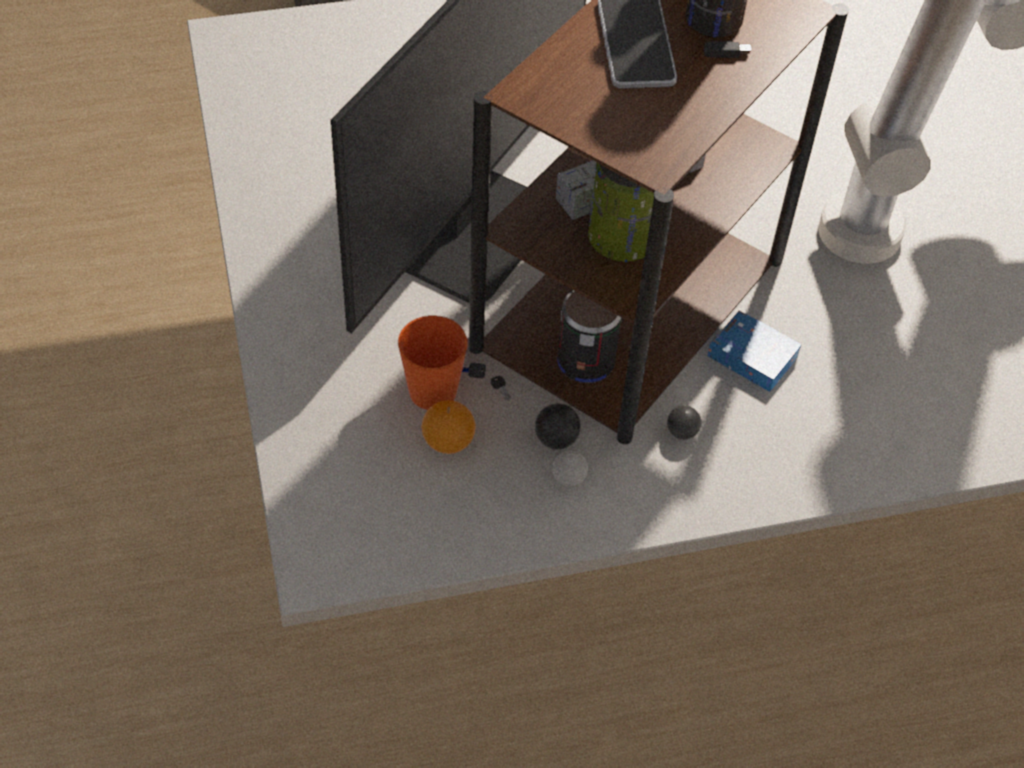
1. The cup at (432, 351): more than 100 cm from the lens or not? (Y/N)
Y
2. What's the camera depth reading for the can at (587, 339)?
191 cm, roughly.
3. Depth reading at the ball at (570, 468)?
187 cm or so.
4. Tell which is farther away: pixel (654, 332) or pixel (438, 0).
Pixel (438, 0) is the more distant one.
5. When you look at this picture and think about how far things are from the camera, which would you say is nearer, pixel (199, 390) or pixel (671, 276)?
Closer: pixel (671, 276)
